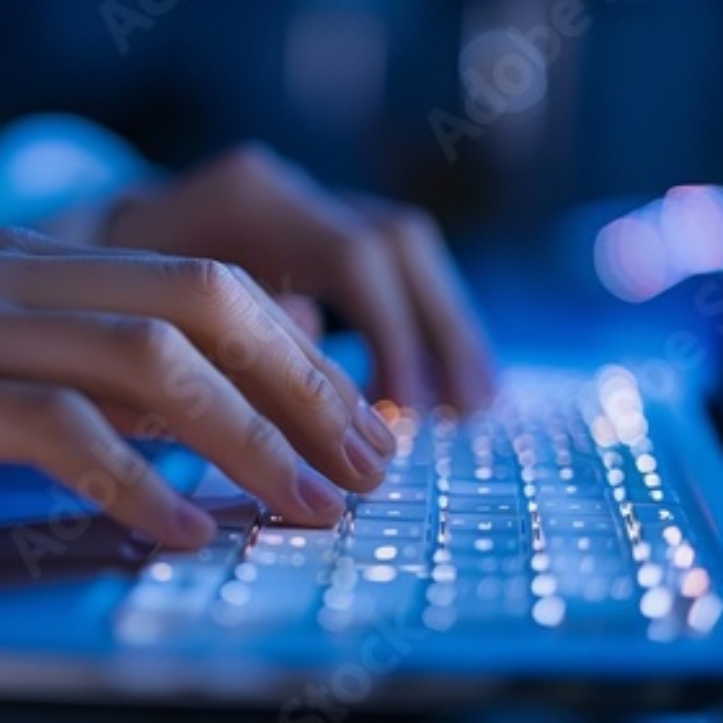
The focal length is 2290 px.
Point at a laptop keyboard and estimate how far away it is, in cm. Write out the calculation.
Position in the image: (468, 533)
Edge pixels: (127, 595), (675, 497)
Span in pixels = sqrt((675 - 127)**2 + (595 - 497)**2) = 557 px
Physical span ~ 13.0 cm
Distance = focal length * physical span / span in pixels = 2290 * 13.0 / 557 = 53.4 cm
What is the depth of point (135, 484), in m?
0.520
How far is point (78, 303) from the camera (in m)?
0.562
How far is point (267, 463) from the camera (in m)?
0.543
